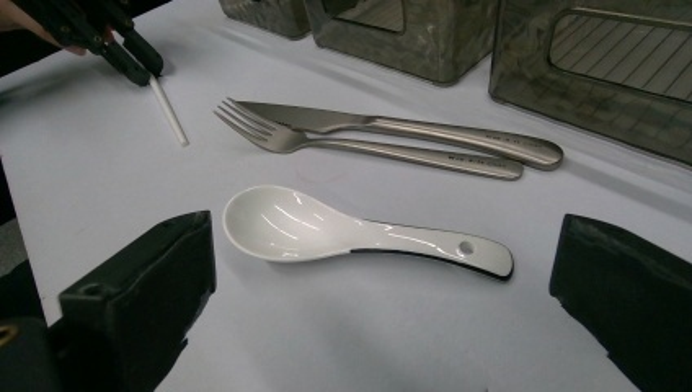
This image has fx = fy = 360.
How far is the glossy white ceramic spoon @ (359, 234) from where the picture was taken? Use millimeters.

172

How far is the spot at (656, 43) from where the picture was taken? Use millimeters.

224

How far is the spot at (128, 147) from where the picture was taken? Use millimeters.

281

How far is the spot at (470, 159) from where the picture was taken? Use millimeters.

192

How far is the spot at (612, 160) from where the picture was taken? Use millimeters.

175

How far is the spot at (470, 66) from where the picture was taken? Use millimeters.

246

